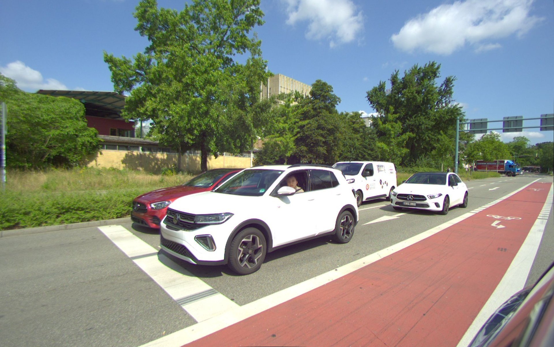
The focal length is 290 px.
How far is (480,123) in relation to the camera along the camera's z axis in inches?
1385

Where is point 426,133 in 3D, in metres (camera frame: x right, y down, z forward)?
(24.31, -5.54, 45.46)

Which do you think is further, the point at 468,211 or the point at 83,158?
the point at 83,158

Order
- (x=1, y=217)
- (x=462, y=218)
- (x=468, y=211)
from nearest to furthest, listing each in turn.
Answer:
(x=1, y=217)
(x=462, y=218)
(x=468, y=211)

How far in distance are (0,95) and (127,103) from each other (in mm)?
10840

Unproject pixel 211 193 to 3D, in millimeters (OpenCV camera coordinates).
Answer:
(-1027, 376, 4736)

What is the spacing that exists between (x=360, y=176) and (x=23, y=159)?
18.8 meters

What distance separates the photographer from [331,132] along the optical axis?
3359 cm

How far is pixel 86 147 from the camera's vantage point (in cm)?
2370

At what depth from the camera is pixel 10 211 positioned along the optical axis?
657 cm

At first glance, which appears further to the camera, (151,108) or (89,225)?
(151,108)

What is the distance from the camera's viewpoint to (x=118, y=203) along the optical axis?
810cm

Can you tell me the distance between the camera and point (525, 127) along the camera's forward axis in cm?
3249

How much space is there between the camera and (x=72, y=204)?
732 cm

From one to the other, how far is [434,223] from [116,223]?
8551 millimetres

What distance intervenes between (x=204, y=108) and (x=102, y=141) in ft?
46.2

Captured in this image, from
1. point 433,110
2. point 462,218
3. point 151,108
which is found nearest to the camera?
point 462,218

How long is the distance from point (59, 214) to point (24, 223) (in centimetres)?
89

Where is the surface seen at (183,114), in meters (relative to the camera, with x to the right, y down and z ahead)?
(-5.01, -3.02, 16.01)

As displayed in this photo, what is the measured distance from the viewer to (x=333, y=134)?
109 feet

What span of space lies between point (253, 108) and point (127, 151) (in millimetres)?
19956

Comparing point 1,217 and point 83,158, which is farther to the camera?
point 83,158

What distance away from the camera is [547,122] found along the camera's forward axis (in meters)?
31.3
